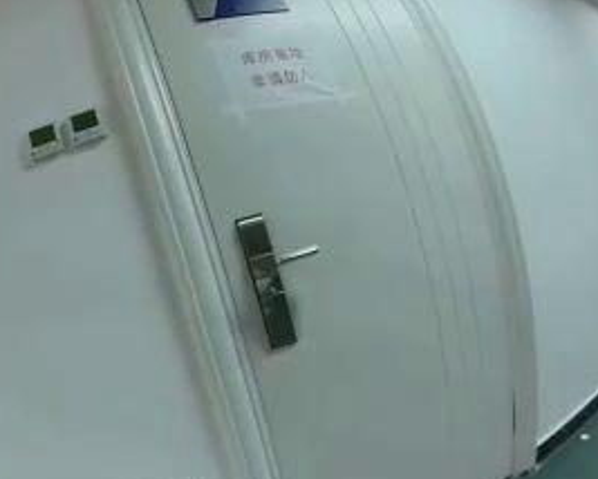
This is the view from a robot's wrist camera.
From this vantage point, how far off is the spot at (352, 231)?
36.5 inches

Which one is more in the foreground, the spot at (25, 256) or the spot at (370, 204)?
the spot at (25, 256)

Which is farther from the spot the photo was taken from, the spot at (462, 471) or the lock plate at (265, 280)?
the spot at (462, 471)

For this image, determine the depth of the spot at (204, 34).
34.6 inches

What is the true 3D distance from the lock plate at (265, 280) to the spot at (462, 471)?
36.9 inches

Report the depth value at the spot at (319, 330).
33.6 inches

From where this photo was taken, how far away is the spot at (260, 455)?
29.1 inches

